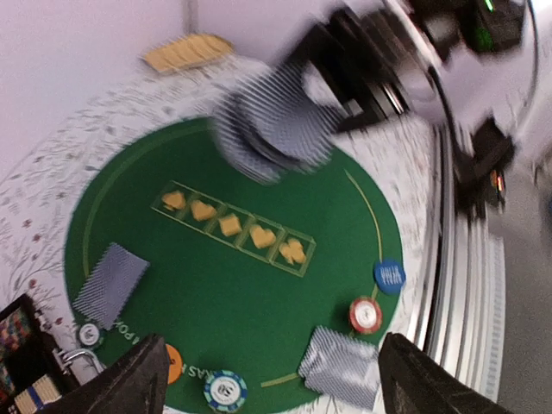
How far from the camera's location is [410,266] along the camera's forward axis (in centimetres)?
38.1

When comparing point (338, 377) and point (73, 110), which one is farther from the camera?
point (73, 110)

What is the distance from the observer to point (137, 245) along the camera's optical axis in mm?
355

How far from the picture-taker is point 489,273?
1.246 ft

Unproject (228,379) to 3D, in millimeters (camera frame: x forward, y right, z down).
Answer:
(241, -42, 165)

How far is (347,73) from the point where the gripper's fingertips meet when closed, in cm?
19.0

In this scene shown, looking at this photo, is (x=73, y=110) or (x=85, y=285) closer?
(x=85, y=285)

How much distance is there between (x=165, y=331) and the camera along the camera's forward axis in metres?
0.296

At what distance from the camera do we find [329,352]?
0.973ft

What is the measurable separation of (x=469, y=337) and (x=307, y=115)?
375 mm

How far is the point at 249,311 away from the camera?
32.3cm

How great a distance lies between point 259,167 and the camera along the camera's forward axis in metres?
0.167

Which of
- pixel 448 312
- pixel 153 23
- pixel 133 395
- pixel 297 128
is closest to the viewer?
pixel 133 395

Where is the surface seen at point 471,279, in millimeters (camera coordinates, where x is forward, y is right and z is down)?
(374, 306, 117)

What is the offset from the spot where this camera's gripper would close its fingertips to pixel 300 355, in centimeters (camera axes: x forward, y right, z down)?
(20.4, 3.0, 11.8)

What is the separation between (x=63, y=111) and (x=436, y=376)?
2.194 feet

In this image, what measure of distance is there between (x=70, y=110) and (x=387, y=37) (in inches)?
24.31

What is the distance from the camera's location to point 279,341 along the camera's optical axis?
30.6 centimetres

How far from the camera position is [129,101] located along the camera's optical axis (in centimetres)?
53.9

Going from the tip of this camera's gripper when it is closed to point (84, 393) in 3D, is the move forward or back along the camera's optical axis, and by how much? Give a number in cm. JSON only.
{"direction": "back", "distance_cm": 4.2}

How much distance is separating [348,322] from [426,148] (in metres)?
0.408

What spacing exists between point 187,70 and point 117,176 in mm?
344

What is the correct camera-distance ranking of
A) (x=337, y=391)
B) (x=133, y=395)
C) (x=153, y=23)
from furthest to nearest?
(x=153, y=23)
(x=337, y=391)
(x=133, y=395)

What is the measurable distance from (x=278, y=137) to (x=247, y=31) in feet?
2.208

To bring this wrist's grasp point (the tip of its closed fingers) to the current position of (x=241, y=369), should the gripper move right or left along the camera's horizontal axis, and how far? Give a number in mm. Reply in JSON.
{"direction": "left", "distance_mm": 35}

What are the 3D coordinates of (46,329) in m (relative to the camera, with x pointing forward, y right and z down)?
(0.252, -0.268, 0.148)

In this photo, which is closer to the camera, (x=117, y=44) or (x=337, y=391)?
(x=337, y=391)
